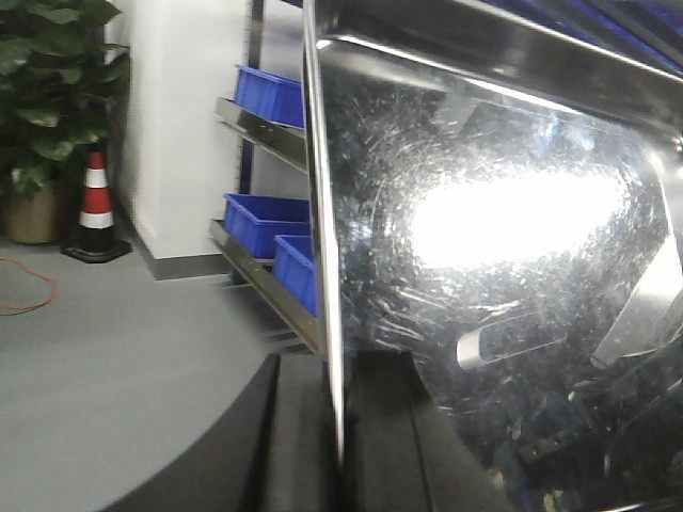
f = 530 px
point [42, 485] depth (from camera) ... 1.286 m
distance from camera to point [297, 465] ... 0.087 m
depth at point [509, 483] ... 0.185 m
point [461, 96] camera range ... 0.230 m
